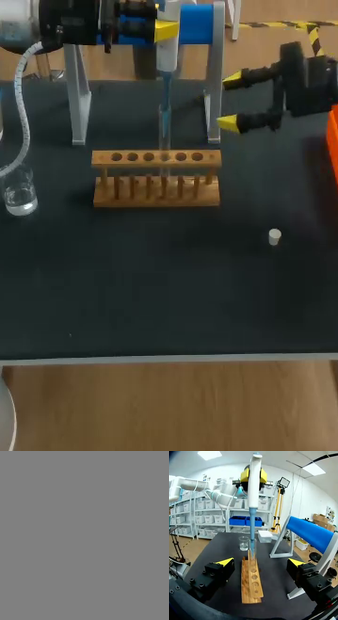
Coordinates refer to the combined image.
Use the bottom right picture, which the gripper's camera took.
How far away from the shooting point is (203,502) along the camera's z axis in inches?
64.70

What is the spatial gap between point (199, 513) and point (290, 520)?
2.929m

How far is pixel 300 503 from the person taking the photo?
224.3 centimetres

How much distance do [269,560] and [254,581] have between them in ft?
0.785

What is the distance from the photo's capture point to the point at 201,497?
190.4cm

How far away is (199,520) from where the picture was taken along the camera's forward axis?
1.772 m

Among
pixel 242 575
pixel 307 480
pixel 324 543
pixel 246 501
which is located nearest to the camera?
pixel 324 543

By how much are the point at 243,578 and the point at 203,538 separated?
8.169 feet

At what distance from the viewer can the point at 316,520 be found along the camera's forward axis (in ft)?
7.642

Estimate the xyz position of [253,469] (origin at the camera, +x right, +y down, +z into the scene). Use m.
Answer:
(-0.004, -0.138, 0.111)

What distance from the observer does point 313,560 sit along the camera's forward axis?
3.180 feet

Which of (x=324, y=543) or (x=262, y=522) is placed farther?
(x=262, y=522)

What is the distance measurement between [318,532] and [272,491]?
71.93 inches

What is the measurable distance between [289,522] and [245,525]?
1624 millimetres

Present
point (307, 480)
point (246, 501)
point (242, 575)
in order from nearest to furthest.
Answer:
point (242, 575)
point (246, 501)
point (307, 480)

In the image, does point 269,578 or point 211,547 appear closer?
point 269,578

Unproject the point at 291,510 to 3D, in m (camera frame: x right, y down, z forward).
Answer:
(1.396, -0.939, 2.342)

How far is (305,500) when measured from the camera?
218.9cm

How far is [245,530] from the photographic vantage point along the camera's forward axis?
2.280 metres

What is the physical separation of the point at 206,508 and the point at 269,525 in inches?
75.21

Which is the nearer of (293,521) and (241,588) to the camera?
(241,588)

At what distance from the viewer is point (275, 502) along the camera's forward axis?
1.652 m

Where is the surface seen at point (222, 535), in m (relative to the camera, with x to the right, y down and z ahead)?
(-0.308, 0.007, 0.697)
